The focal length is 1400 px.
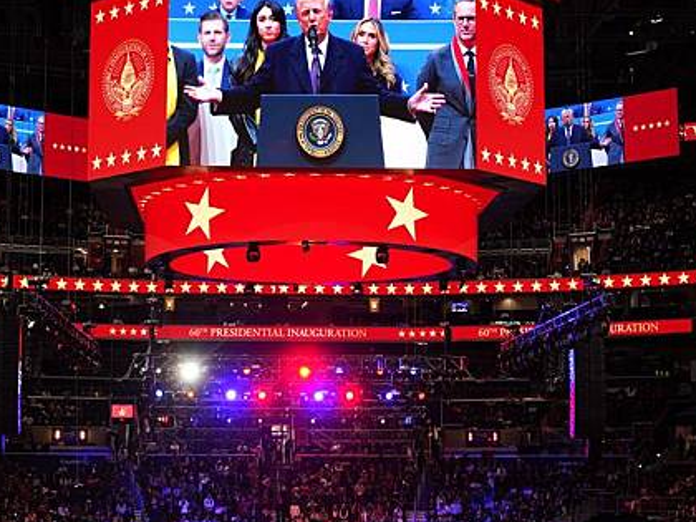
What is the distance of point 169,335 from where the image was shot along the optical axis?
4537 centimetres

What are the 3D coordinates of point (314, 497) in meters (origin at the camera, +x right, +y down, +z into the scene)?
(-1.06, 7.39, 43.79)

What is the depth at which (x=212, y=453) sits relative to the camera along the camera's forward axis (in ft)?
149

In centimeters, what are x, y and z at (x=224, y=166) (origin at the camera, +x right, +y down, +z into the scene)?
(-121, -93, 1378)

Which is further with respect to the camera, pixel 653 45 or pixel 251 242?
pixel 653 45

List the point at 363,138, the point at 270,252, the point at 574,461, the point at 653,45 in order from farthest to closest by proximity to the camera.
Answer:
the point at 574,461 > the point at 653,45 > the point at 270,252 > the point at 363,138

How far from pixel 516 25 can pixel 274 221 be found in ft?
10.5

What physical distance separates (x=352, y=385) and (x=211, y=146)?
29.6m

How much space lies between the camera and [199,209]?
575 inches

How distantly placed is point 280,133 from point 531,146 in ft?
8.78

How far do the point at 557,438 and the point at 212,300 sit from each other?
1260cm

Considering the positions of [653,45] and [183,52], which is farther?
[653,45]

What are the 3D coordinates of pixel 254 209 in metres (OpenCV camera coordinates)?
(-0.97, -0.53, 14.53)

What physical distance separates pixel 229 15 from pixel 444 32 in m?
2.16

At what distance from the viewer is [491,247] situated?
49.4 metres

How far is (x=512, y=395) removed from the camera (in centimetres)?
4720

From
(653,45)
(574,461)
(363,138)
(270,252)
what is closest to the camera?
(363,138)

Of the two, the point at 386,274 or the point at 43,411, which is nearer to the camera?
the point at 386,274

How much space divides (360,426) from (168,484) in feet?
22.7

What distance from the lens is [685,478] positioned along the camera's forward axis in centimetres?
4059

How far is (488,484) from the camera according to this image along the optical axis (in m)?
43.8

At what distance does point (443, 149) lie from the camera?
1394 cm

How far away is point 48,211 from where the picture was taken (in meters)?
51.5
